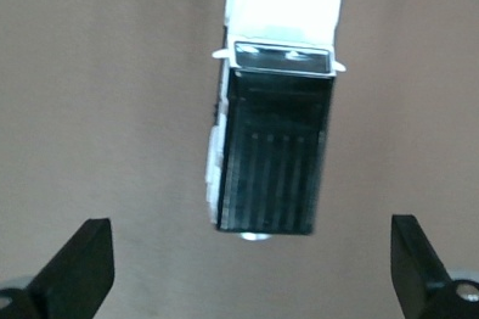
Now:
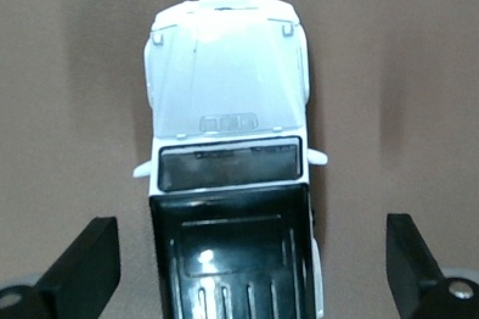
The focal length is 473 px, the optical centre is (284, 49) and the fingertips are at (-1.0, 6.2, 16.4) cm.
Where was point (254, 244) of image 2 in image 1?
[293, 109]
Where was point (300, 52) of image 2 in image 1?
out of view
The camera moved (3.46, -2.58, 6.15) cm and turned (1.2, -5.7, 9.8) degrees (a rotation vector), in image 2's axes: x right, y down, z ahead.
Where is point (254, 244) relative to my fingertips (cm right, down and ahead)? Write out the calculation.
In image 1: (293, 109)
Lens distortion: small
With the camera's turn undone = (293, 109) rotated by (-1.2, 5.7, -9.8) degrees = (351, 113)
Shift in y = 113 - 244 = -131 px
Pixels from centre = 113 - 49 = 64 px
Depth = (focal length * move down - pixels from centre * move ahead) / shift = (473 * (-2.58) - 64 * 6.15) / (-131) = (-1220.34 - 393.6) / (-131) = -1613.94 / (-131) = 12.3 cm
Right of the camera = (x - centre x) * depth / focal length = (254 - 284) * 12.3 / 473 = -0.8 cm
Down from the camera = (y - centre y) * depth / focal length = (244 - 49) * 12.3 / 473 = 5.1 cm
From the fingertips = (right, down, depth) - fingertips = (-0.8, 5.1, 12.3) - (-1.0, 6.2, 16.4) = (0.2, -1.1, -4.1) cm
Between the fingers? maybe
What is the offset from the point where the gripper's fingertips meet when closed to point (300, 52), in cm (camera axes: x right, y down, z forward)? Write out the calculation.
In image 1: out of view, so can't triangulate
Depth: about 14.5 cm
Right of the camera = (x - centre x) * depth / focal length = (300 - 284) * 14.5 / 473 = 0.5 cm
Down from the camera = (y - centre y) * depth / focal length = (52 - 49) * 14.5 / 473 = 0.1 cm
From the fingertips = (right, down, depth) - fingertips = (0.5, 0.1, 14.5) - (-1.0, 6.2, 16.4) = (1.5, -6.1, -1.9) cm
Between the fingers? no
